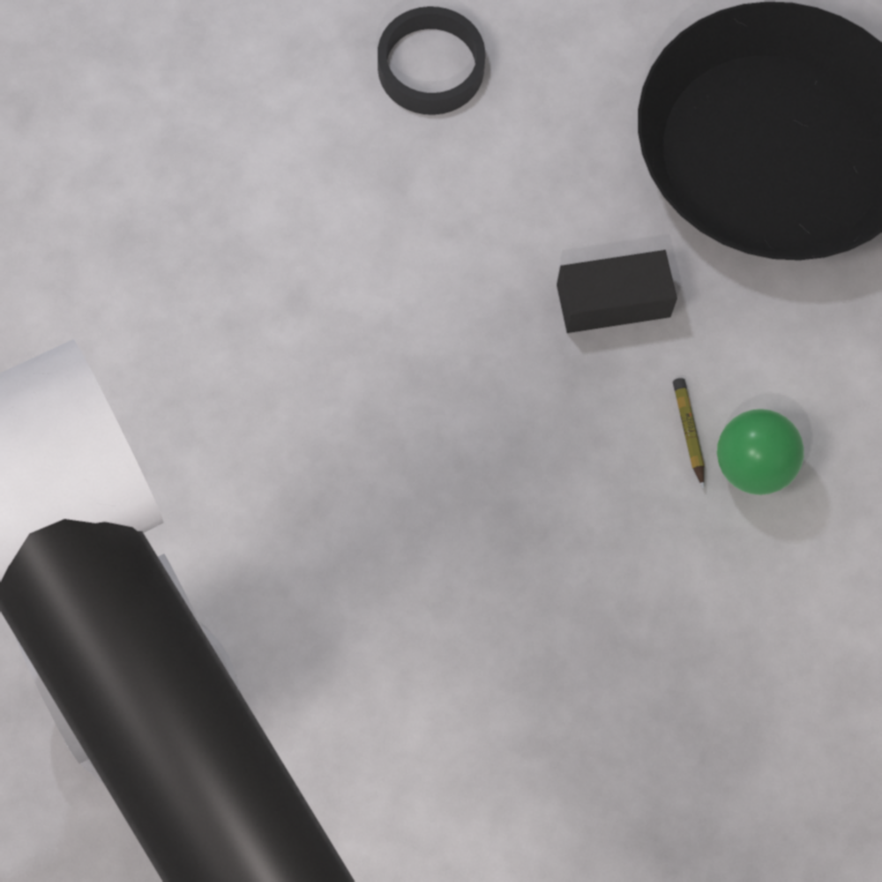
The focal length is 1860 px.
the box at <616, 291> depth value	1.48 metres.
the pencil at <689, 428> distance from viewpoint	1.47 metres.
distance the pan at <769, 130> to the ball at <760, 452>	0.32 metres.
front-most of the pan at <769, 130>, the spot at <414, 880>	The spot at <414, 880>.
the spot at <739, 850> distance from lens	1.37 metres.
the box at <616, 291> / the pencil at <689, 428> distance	0.12 metres.
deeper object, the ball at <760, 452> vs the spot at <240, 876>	The ball at <760, 452>.
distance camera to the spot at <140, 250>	1.52 metres.
